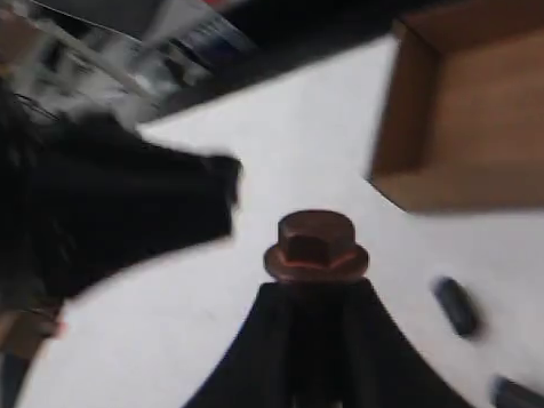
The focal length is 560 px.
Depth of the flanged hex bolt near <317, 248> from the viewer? 10 cm.
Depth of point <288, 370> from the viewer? 9 cm.
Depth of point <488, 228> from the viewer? 37 cm.
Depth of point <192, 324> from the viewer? 56 cm.
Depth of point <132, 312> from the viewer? 63 cm.
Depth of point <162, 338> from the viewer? 57 cm.
